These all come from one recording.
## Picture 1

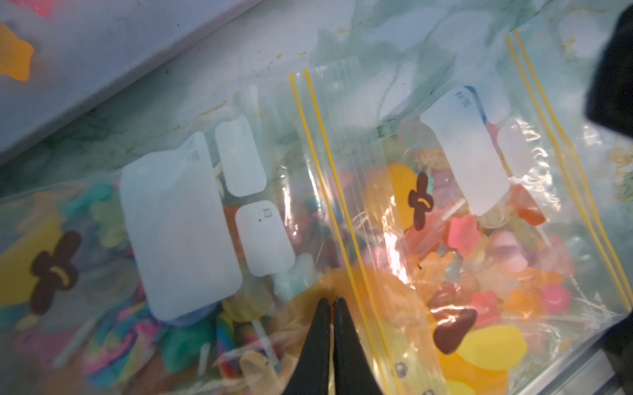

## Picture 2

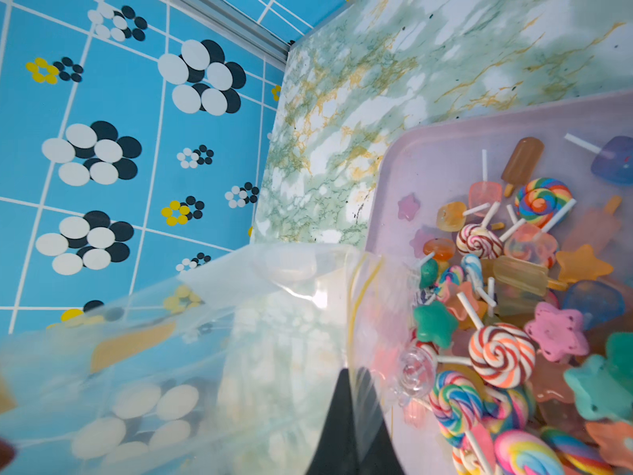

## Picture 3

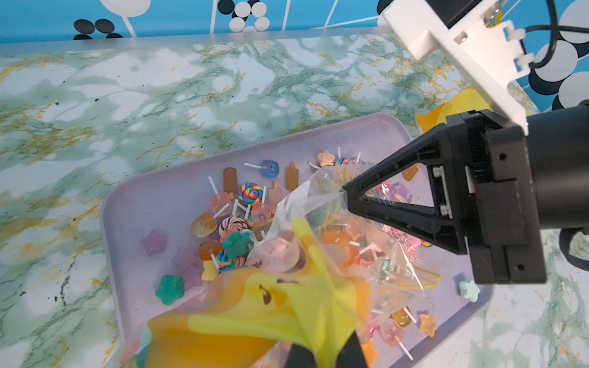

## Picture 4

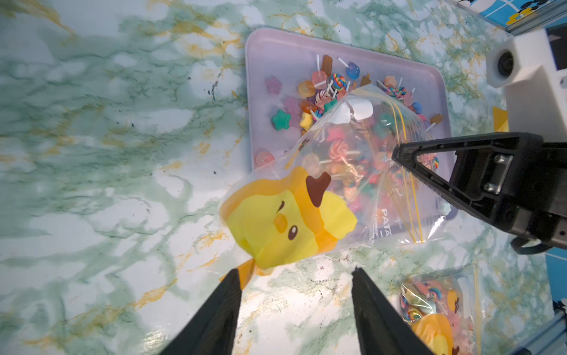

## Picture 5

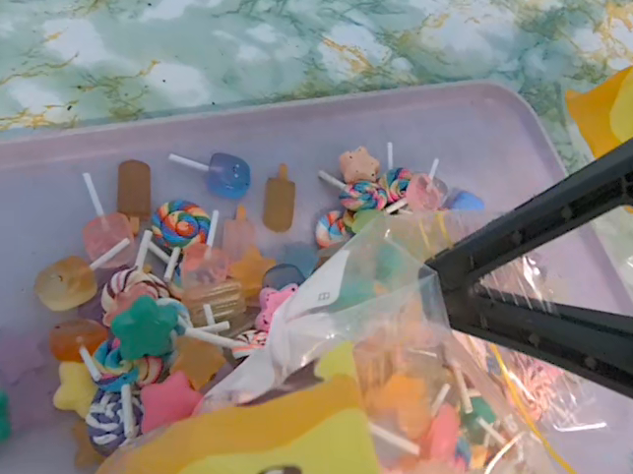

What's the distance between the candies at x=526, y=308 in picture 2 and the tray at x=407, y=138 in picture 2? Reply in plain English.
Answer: The distance is about 6.5 inches.
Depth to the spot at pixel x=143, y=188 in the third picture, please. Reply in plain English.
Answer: The depth is 12.4 inches.
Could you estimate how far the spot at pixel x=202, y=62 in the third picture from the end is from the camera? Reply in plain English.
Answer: That's 15.8 inches.
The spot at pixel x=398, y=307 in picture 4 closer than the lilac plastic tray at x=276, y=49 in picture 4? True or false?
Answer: False
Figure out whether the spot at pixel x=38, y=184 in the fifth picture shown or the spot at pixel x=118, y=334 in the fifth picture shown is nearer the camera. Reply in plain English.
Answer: The spot at pixel x=118, y=334 in the fifth picture shown is closer.
